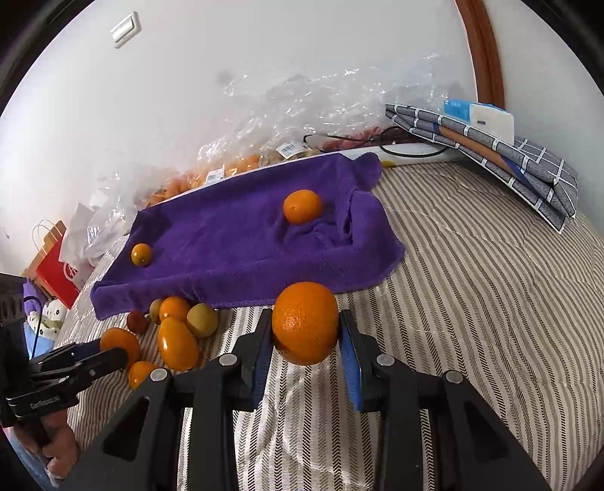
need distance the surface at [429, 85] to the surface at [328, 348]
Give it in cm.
approx. 52.1 cm
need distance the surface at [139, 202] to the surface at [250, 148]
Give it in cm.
approx. 24.9 cm
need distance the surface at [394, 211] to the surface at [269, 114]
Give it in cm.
approx. 33.5 cm
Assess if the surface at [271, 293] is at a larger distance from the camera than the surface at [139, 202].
no
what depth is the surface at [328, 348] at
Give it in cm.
approx. 10.1 cm
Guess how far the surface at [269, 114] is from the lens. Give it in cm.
approx. 39.9 cm
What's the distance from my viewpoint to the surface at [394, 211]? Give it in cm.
approx. 23.3 cm
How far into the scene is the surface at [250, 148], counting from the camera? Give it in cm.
approx. 41.1 cm
